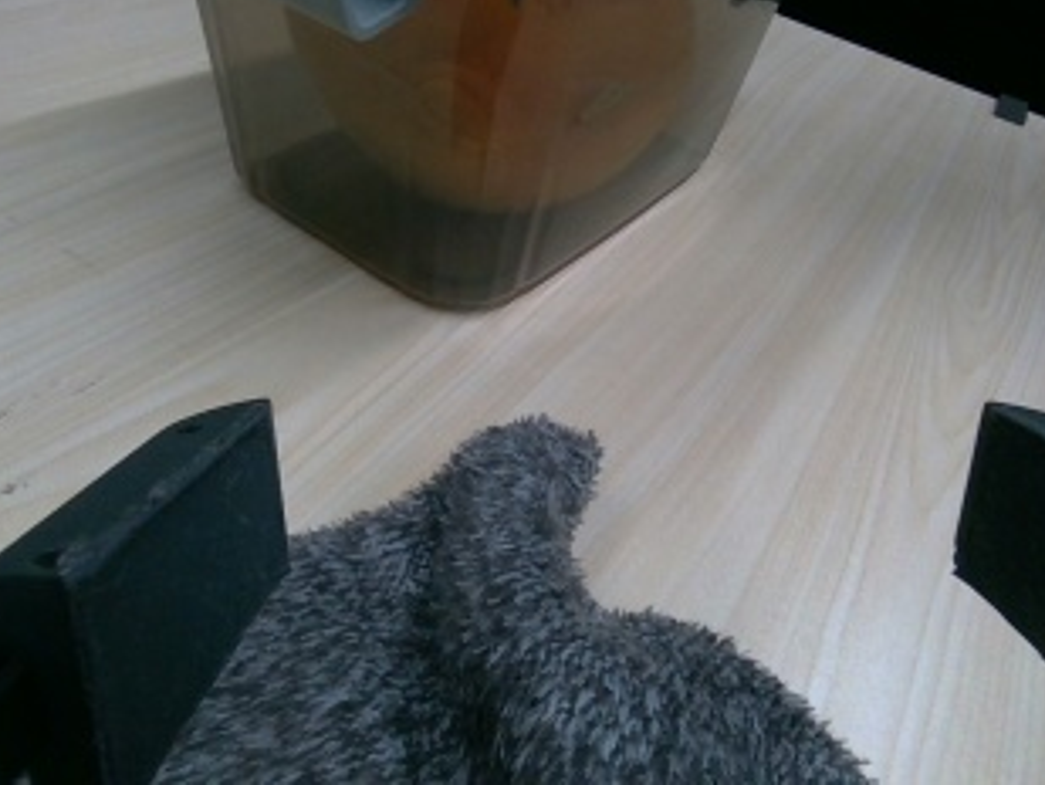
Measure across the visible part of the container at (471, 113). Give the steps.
True span ≈ 19.7 cm
Edge pixels: (231, 140), (711, 140)
Span in the image = 711 − 231 = 480 px
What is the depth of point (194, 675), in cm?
7.2
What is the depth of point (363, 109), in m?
0.21
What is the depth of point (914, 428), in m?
0.25
